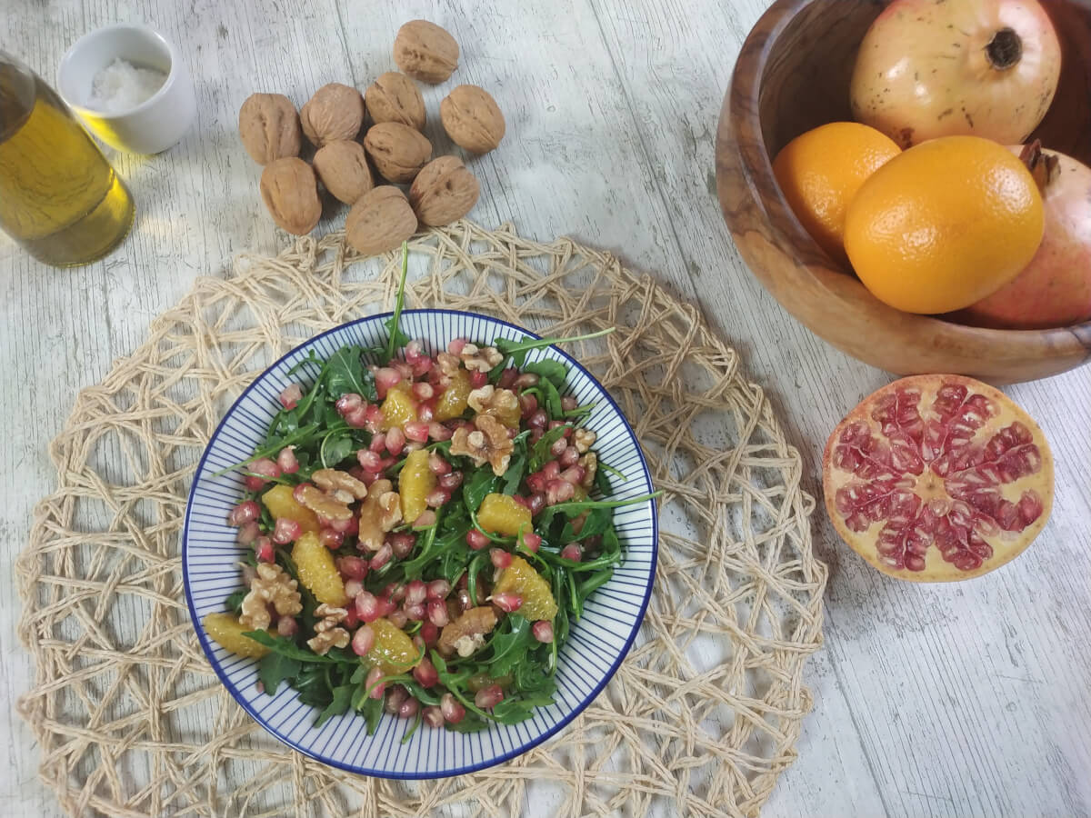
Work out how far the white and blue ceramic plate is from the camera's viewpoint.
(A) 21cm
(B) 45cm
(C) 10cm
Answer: (B) 45cm
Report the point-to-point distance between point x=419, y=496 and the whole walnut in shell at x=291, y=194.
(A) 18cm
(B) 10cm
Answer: (A) 18cm
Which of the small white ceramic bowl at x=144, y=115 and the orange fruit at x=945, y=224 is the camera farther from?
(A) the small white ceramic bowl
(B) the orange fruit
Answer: (A) the small white ceramic bowl
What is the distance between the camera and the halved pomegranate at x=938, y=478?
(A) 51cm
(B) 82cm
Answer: (A) 51cm
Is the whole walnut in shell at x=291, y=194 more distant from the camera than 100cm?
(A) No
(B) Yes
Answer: (A) No
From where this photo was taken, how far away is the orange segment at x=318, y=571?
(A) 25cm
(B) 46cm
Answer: (B) 46cm
